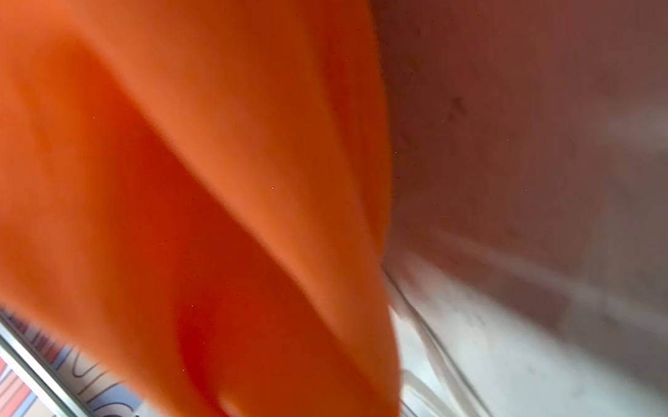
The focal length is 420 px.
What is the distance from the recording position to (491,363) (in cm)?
10.9

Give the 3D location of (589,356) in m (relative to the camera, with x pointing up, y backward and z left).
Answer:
(-0.022, -0.073, -0.041)

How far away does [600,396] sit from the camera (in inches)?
3.04

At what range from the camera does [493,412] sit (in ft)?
0.427

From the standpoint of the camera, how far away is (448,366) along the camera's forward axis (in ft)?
0.463

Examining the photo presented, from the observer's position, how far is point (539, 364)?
8.9 centimetres

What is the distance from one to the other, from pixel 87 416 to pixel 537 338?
901 mm

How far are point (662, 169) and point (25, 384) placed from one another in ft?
3.136

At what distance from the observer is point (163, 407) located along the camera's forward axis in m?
0.063

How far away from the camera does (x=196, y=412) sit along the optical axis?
0.063 meters

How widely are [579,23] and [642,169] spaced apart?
0.051ft

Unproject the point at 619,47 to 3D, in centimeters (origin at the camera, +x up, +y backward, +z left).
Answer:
(1.3, -3.6, -2.5)

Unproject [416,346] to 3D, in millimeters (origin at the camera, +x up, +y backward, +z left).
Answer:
(-44, -155, -29)

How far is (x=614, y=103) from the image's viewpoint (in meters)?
0.040

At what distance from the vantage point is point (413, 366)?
0.573ft
